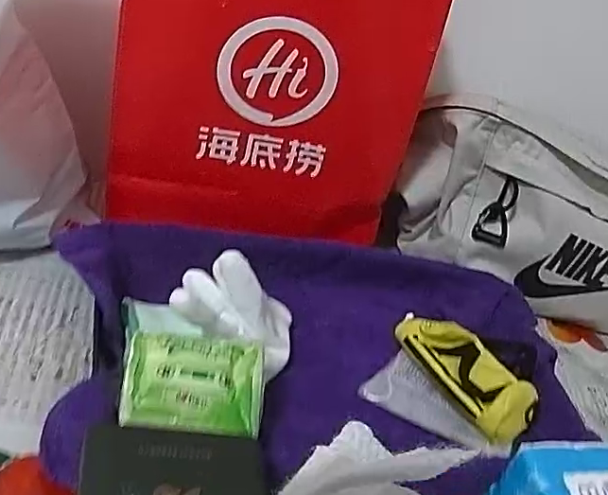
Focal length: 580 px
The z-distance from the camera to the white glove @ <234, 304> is 343 millimetres.
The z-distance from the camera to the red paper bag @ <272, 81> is 415 millimetres.
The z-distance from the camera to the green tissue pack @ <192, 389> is 279 millimetres.
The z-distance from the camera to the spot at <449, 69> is 568 millimetres.
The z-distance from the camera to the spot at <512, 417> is 363 millimetres.
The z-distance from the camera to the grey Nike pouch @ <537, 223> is 501 millimetres.
